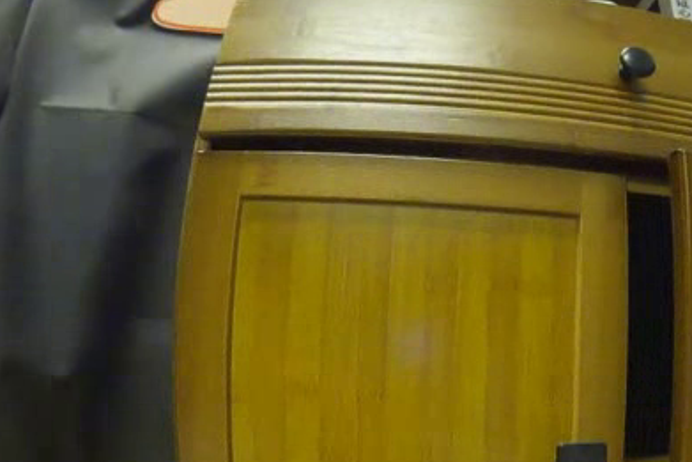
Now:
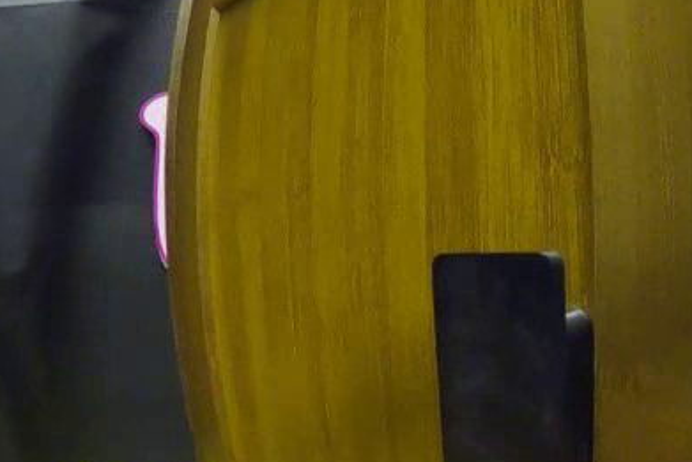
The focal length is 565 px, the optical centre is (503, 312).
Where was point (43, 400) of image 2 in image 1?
out of view
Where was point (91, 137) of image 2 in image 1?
[140, 252]
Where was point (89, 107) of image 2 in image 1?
[140, 222]
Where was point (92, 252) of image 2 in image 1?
[137, 362]
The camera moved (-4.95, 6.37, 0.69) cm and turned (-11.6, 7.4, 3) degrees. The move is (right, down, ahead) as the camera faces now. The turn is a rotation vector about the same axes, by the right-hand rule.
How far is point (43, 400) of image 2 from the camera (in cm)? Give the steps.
In image 1: out of view, so can't triangulate
Estimated depth ≈ 51.5 cm
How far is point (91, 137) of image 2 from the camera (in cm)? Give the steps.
In image 1: (140, 252)
Lens distortion: too large to triangulate
Estimated depth ≈ 52.1 cm
